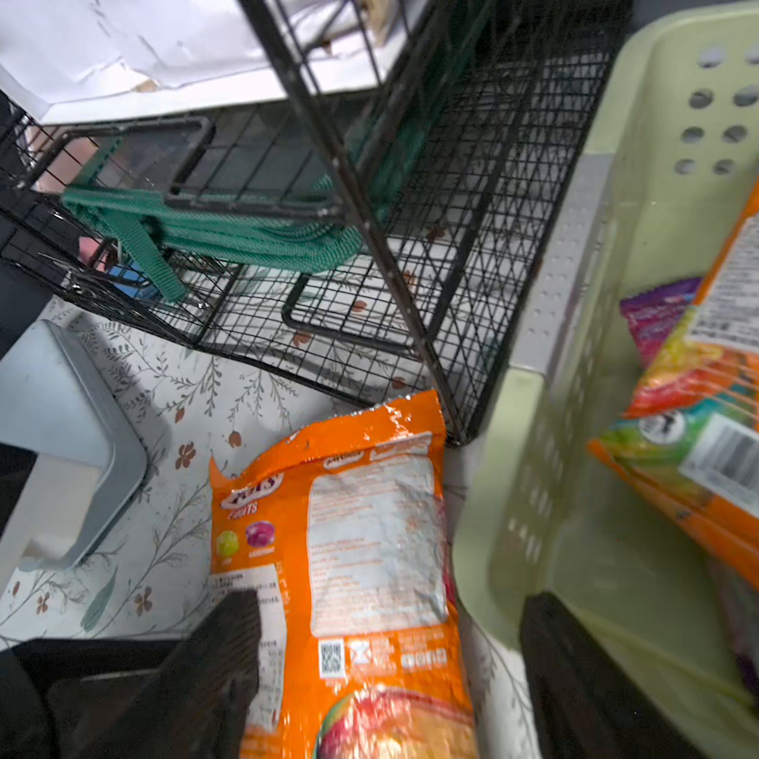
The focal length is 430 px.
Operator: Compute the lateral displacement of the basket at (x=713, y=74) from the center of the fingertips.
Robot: Around 120 mm right.
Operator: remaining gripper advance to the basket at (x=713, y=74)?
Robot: Approx. 131 mm.
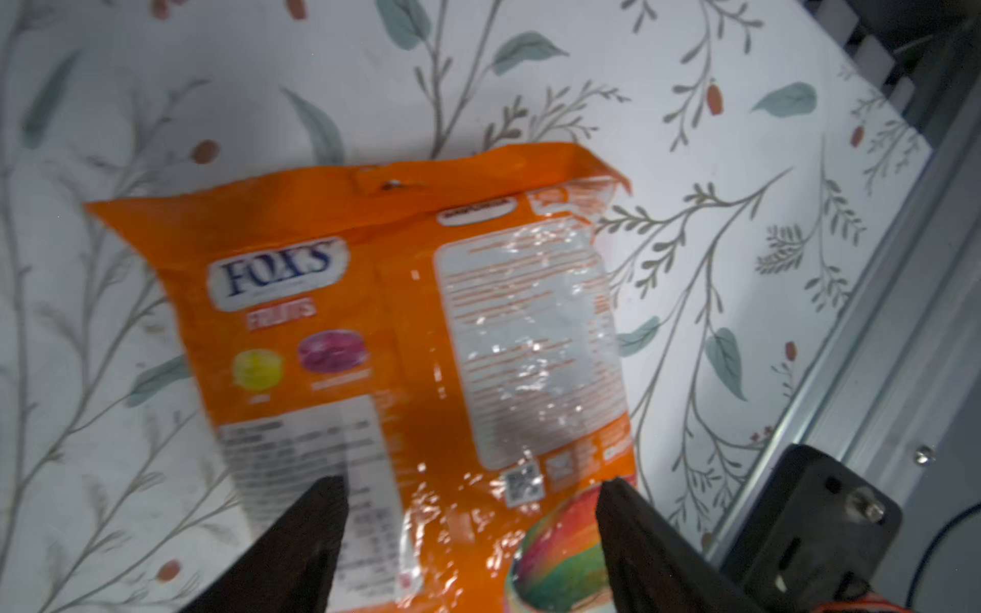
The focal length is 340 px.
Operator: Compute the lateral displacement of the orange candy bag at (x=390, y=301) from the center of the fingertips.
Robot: Around 24 mm left.
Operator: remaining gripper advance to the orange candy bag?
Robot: Approx. 20 mm.
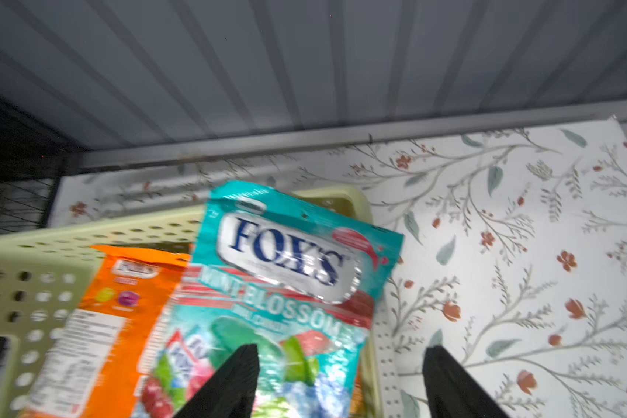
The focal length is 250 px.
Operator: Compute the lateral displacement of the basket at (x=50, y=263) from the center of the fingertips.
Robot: Around 248 mm left.
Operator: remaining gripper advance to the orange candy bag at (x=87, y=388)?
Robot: Approx. 39 mm.
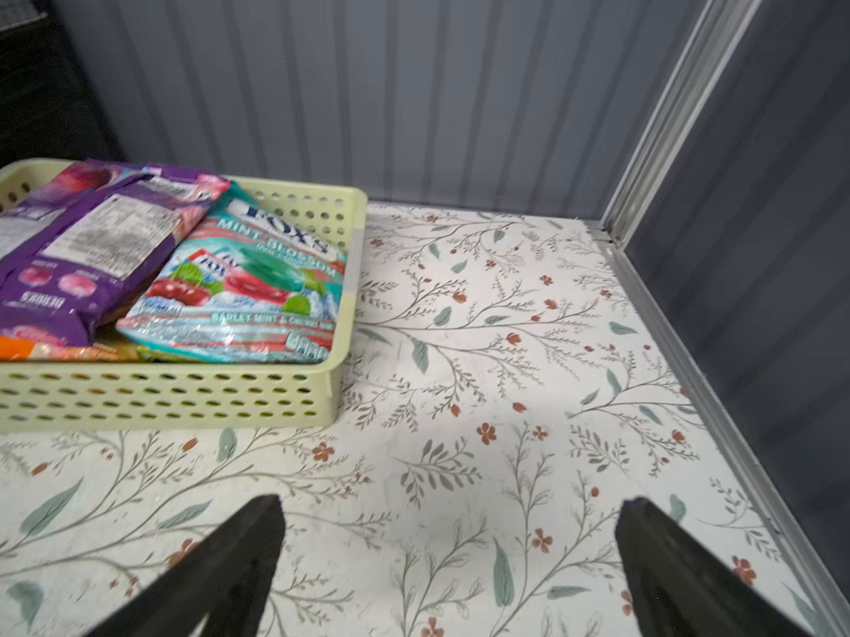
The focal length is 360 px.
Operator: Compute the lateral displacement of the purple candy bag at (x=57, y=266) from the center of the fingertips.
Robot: Around 250 mm left.
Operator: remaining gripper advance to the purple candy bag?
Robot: Approx. 146 mm.
